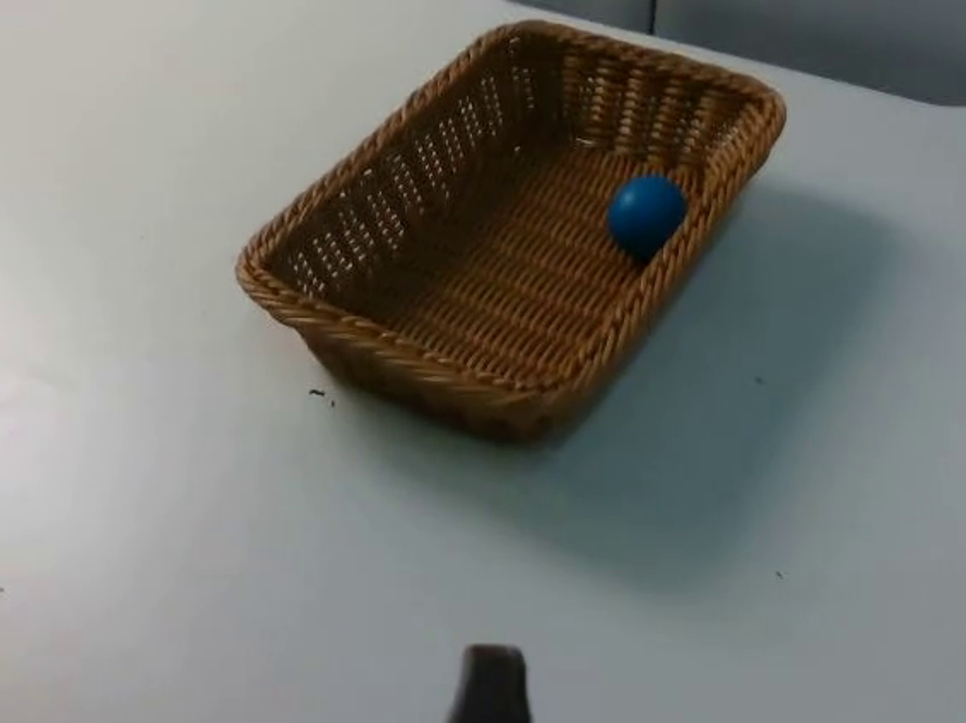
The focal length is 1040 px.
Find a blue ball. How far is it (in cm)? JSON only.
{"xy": [648, 205], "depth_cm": 56.1}
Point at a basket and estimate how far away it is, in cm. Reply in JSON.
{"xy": [450, 274], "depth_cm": 58.3}
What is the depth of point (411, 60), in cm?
75.1
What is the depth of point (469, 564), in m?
0.467
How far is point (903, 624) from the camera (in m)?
0.443
